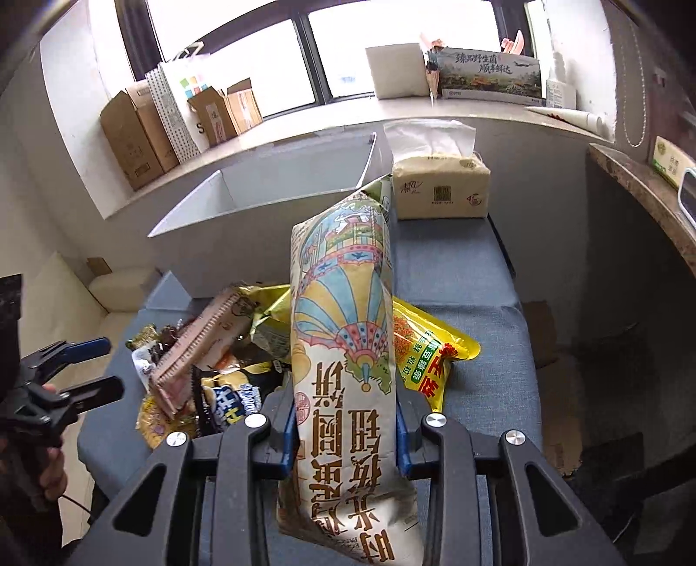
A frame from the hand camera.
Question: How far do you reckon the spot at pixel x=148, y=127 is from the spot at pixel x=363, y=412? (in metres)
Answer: 1.019 m

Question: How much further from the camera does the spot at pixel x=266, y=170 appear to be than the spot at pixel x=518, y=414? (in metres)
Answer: 0.234 m

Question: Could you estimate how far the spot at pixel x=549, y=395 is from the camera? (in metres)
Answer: 0.505 m

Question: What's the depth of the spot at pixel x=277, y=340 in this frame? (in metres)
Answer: 0.203 m

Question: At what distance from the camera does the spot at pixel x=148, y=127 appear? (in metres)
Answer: 0.568 m

